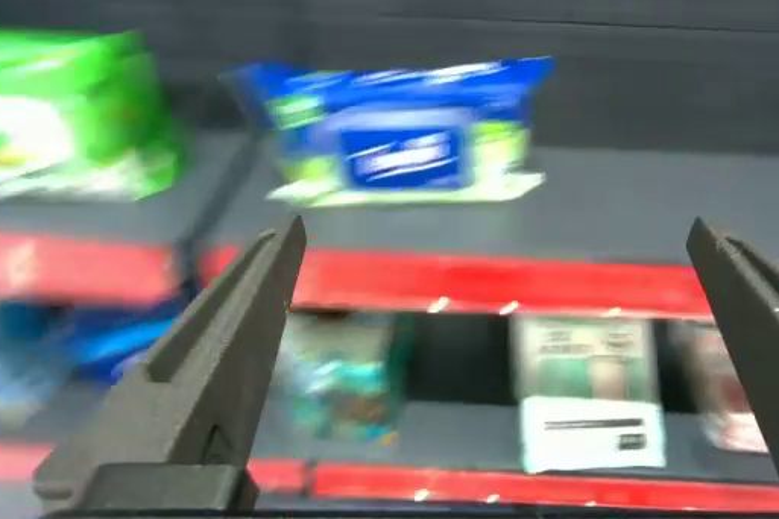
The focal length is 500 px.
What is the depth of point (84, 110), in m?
0.322
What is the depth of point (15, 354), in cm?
65.1
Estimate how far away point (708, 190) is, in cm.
41.6
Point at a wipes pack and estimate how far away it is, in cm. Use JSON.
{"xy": [395, 125], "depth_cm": 33.3}
